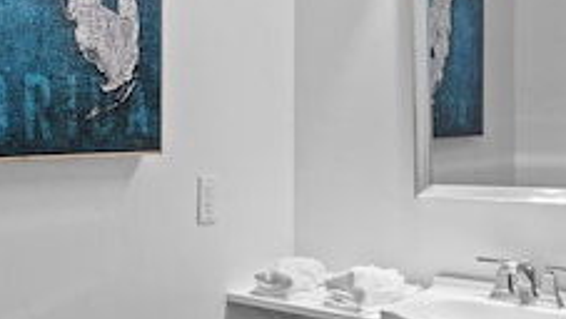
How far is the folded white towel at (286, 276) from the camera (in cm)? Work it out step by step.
Endpoints: (254, 285), (326, 268)
Actual size ≈ 19.2 cm
Size in pixels = √((326 − 254)² + (285 − 268)²) = 74 px
Focal length ≈ 790 px
Distance = focal length × actual size ÷ size in pixels = 790 × 19.2 ÷ 74 = 205.0 cm
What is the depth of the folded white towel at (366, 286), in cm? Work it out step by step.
Endpoints: (325, 290), (407, 282)
Actual size ≈ 20.1 cm
Size in pixels = √((407 − 325)² + (290 − 282)²) = 82 px
Distance = focal length × actual size ÷ size in pixels = 790 × 20.1 ÷ 82 = 193.6 cm
